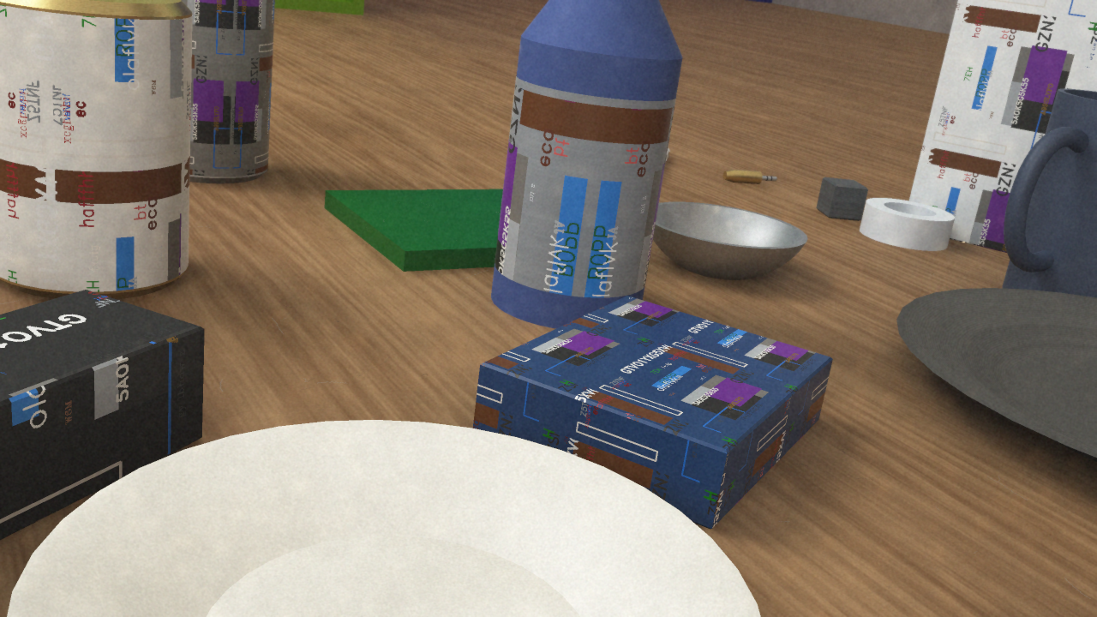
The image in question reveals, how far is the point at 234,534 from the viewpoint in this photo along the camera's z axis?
0.251 m

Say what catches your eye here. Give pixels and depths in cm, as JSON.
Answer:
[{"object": "bowl", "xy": [726, 231], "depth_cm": 58.0}, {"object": "box", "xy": [658, 400], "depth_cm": 31.7}]

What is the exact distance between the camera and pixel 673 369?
342 millimetres

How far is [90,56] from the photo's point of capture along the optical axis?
36.8 cm

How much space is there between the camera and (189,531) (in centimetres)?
24.5

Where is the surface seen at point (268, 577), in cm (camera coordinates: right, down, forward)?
(-6.4, 6.2, 24.5)

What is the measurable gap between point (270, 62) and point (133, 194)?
218 mm

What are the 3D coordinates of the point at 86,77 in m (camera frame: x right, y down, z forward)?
(-0.161, -0.080, 0.370)

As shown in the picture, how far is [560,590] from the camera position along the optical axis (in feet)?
0.834

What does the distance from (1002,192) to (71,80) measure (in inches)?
21.21

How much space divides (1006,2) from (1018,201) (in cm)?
18.6

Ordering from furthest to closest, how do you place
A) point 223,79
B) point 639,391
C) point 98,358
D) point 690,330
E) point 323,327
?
point 223,79
point 323,327
point 690,330
point 639,391
point 98,358

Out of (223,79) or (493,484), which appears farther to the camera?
(223,79)

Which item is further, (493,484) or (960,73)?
(960,73)

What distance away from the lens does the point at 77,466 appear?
268 millimetres

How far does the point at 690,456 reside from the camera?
11.66 inches

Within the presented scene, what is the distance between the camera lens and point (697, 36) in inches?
85.50

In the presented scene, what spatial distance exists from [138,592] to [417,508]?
0.243 ft
